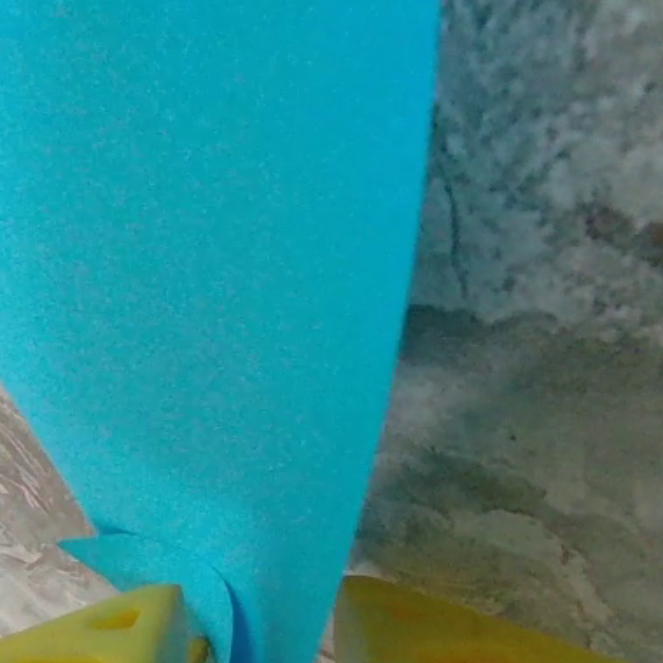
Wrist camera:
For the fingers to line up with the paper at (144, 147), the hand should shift 12mm left.
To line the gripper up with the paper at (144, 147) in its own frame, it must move 61mm up.
